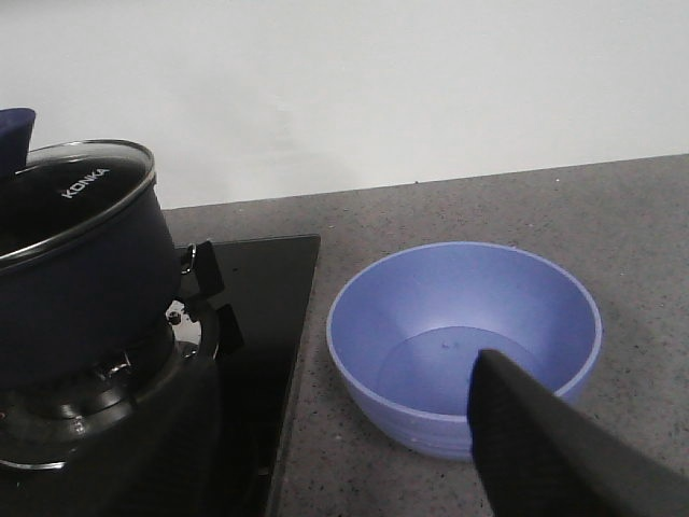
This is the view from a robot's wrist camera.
(1) is the robot hand on the right or left of the blue bowl seen at [412, 320] in this shot?
a) right b) left
Solution: b
(2) So in this shot, is the blue bowl seen at [412, 320] right or left of the pot seen at [89, 263]?
a) left b) right
Solution: b
(3) Say the robot moves its gripper 30 centimetres forward in the direction it's pointing. Would the fingertips end up past where they'd be level with the pot seen at [89, 263]?
a) Yes b) No
Solution: a
(4) If the gripper moves 10 centimetres forward, will its fingertips undershoot the blue bowl seen at [412, 320]?
a) Yes b) No
Solution: a
